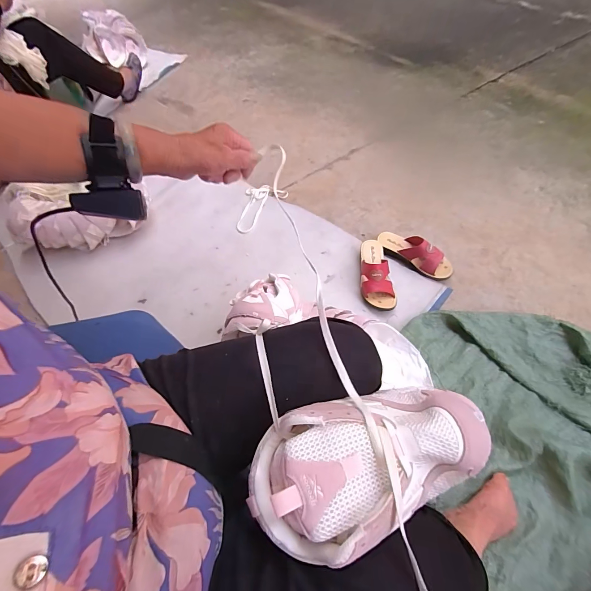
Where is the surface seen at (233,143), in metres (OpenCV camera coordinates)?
(-0.078, -0.190, 0.394)

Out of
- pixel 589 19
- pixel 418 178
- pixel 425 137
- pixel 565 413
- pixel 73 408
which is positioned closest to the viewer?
pixel 73 408

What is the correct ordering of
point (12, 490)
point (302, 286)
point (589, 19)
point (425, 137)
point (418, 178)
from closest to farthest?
point (12, 490) → point (302, 286) → point (418, 178) → point (425, 137) → point (589, 19)

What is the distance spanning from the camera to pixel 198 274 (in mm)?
1005

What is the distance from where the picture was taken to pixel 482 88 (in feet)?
4.88

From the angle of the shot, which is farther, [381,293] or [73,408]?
[381,293]

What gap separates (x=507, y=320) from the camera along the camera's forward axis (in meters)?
0.80

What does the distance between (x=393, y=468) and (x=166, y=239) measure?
103.4cm

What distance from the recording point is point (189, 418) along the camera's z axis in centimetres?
33.1

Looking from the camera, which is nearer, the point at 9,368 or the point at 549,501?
the point at 9,368

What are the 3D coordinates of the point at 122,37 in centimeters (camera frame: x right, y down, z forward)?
(-96.3, -144.0, 176.2)

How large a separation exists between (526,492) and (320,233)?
801 mm

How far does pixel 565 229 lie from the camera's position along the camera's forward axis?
0.98m

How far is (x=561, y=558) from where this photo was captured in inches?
21.93

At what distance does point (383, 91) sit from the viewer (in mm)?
1521

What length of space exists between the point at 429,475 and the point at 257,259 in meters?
0.81

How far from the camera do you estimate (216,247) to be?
1052 millimetres

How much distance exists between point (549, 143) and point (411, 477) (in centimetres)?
144.6

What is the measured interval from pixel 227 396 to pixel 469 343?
2.198ft

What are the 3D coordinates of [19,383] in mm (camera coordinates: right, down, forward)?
(-153, 49, 176)

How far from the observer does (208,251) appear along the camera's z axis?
1.05 meters

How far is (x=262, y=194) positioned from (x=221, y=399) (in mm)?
946

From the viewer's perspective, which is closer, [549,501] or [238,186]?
[549,501]
